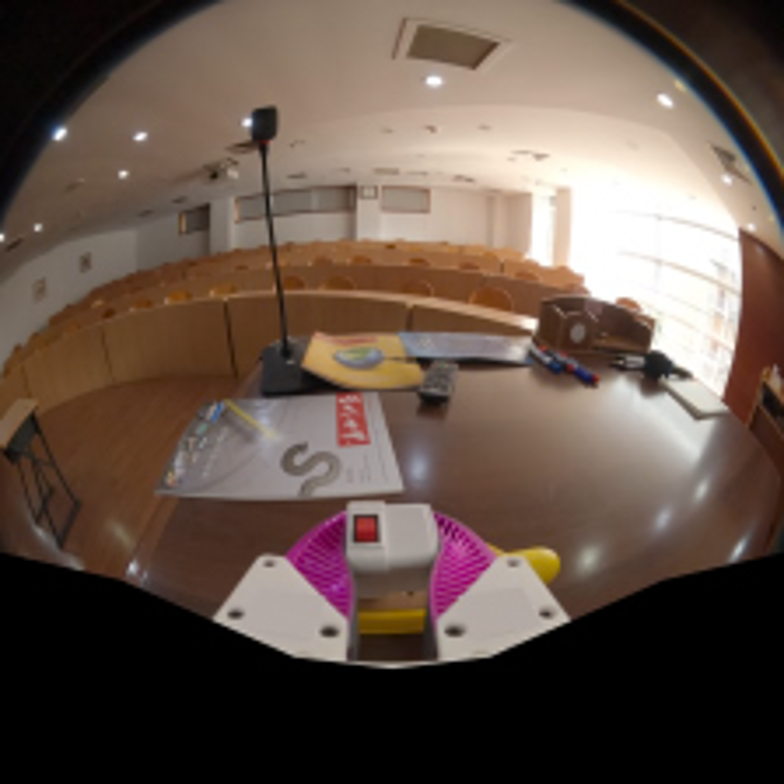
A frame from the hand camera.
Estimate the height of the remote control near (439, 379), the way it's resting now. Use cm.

2.1 centimetres

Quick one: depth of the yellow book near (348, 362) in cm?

57.5 centimetres

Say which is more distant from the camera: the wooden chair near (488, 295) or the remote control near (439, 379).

the wooden chair

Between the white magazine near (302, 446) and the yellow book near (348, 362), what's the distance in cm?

25.5 centimetres

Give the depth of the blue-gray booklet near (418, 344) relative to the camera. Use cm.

66.6 centimetres

